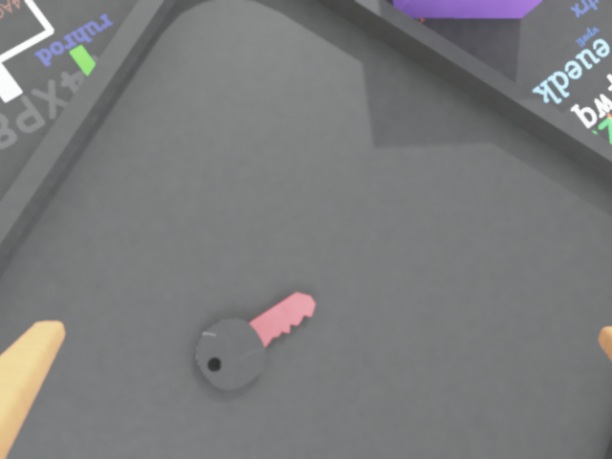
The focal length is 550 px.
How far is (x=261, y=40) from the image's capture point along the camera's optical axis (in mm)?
174

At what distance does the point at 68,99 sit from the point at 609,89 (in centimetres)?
18.8

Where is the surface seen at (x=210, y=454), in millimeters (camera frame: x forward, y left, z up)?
(150, 26, -62)

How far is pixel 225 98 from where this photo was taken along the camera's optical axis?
0.551 feet

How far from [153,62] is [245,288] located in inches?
2.87

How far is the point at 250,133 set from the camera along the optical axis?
0.552 feet

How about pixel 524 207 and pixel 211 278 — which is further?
pixel 524 207

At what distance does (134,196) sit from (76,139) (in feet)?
0.072

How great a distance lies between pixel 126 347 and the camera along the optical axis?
0.149m

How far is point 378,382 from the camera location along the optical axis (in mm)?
166

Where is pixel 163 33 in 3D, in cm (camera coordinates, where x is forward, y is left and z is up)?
(16.6, 4.3, 6.0)

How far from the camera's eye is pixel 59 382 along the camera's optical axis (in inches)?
5.63

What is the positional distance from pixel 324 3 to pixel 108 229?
0.100 metres

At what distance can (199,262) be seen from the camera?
158 millimetres

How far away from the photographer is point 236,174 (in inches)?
6.49

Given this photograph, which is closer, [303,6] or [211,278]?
[211,278]
